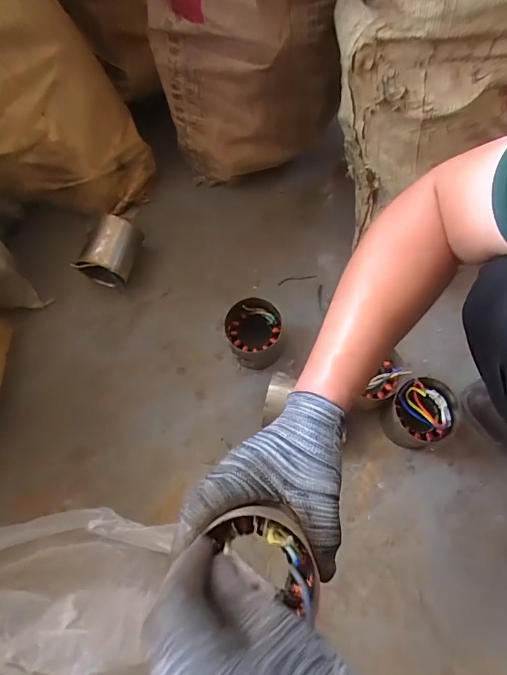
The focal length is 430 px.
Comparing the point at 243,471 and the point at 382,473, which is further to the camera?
the point at 382,473

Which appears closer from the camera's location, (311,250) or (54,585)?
(54,585)

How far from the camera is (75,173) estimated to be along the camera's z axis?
2.552ft

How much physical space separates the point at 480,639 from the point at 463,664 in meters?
0.040

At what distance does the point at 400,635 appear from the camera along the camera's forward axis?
0.604m

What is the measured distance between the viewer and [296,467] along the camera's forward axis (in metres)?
0.338

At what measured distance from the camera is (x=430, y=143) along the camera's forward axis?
54.1cm

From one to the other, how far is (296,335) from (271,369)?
7.8 centimetres

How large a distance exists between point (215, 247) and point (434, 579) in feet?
2.145

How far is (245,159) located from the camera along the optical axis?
0.828 meters

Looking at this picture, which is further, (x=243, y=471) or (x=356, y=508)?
(x=356, y=508)

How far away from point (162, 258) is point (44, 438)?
15.21 inches

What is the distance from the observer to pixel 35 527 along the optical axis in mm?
659

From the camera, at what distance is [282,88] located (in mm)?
679

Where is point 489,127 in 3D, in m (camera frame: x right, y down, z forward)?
(0.292, -0.260, 0.525)

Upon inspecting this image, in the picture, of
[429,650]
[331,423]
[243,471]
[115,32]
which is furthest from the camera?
[115,32]

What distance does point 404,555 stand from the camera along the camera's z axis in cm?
63.6

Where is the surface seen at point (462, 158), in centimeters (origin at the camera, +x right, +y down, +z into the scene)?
(19.0, -16.3, 38.5)

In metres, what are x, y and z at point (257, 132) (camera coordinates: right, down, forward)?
(0.008, -0.373, 0.772)

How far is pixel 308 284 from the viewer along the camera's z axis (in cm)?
80.2

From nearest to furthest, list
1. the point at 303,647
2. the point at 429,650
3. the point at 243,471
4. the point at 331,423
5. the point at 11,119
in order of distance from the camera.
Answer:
the point at 303,647 < the point at 243,471 < the point at 331,423 < the point at 429,650 < the point at 11,119

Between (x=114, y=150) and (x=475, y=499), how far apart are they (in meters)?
0.870

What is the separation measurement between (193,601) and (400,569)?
0.519m
